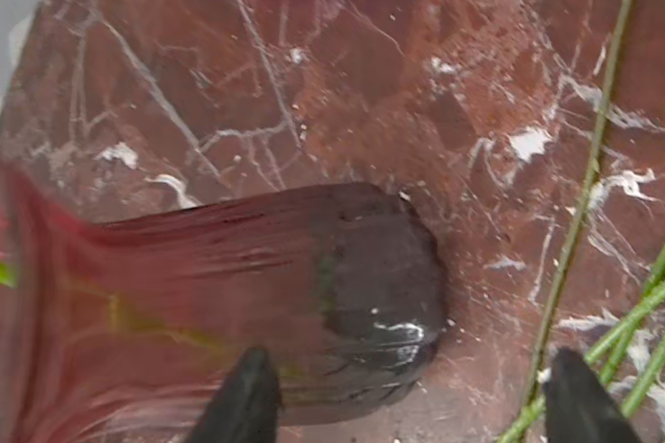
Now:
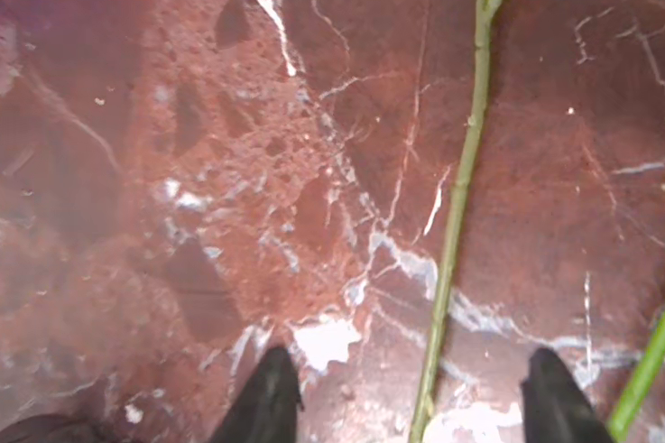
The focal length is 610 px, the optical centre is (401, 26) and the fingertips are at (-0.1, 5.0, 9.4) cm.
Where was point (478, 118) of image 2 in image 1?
out of view
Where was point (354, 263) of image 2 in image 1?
[548, 95]
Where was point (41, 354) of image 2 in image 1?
[346, 166]
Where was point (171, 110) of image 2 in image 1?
[437, 18]
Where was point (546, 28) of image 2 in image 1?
out of view
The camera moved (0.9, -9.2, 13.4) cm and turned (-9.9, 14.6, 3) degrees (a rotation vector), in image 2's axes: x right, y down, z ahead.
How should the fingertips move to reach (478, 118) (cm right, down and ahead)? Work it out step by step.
Match in image 1: out of view, so can't triangulate
Depth by eye ≈ 16.9 cm
Right of the camera ≈ 2.1 cm
Down from the camera ≈ 2.4 cm
Offset = (right, down, depth) - fingertips = (2.1, 2.4, 16.9) - (-0.1, 5.0, 9.4) = (2.2, -2.6, 7.5) cm
Is that point where the fingertips would close? no
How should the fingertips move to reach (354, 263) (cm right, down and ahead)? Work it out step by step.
Match in image 1: (548, 95)
Lens distortion: small
Corrected for the turn = (548, 95) rotated by (9.9, -14.6, -3) degrees = (390, -15)
Parallax in y = -15 - 263 = -278 px
Pixels from centre = -15 - 26 = -41 px
Depth = (focal length * move down - pixels from centre * move ahead) / parallax = (610 * (-9.2) - (-41) * 13.4) / (-278) = (-5612 - (-549.4)) / (-278) = -5062.6 / (-278) = 18.2 cm
Right of the camera ≈ -1.4 cm
Down from the camera ≈ 6.6 cm
Offset = (right, down, depth) - fingertips = (-1.4, 6.6, 18.2) - (-0.1, 5.0, 9.4) = (-1.3, 1.6, 8.8) cm
Is that point where the fingertips would close? no
